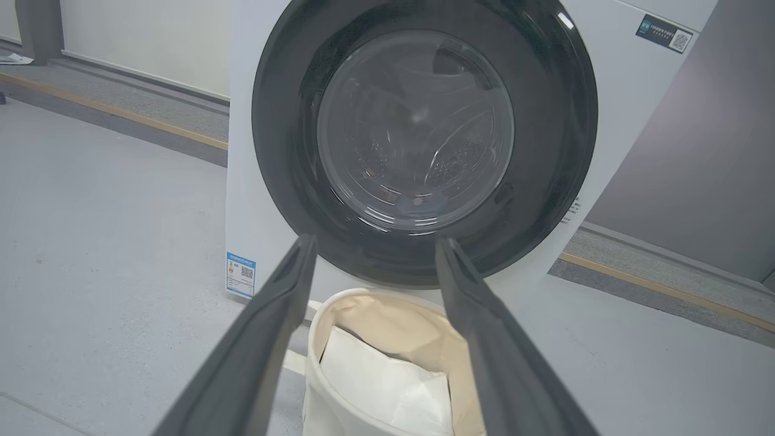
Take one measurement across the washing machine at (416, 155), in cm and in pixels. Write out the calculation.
True size ≈ 62.9 cm
Endpoints: (228, 155), (625, 155)
Size in the image = 625 − 228 = 397 px
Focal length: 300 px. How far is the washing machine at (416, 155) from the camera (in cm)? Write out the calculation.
Distance = focal length × true size ÷ size in the image = 300 × 62.9 ÷ 397 = 47.5 cm
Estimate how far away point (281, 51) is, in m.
0.403
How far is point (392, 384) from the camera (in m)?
0.559
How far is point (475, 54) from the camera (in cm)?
39.6
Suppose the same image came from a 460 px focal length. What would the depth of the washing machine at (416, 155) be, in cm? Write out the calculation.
Distance = focal length × true size ÷ size in the image = 460 × 62.9 ÷ 397 = 72.9 cm
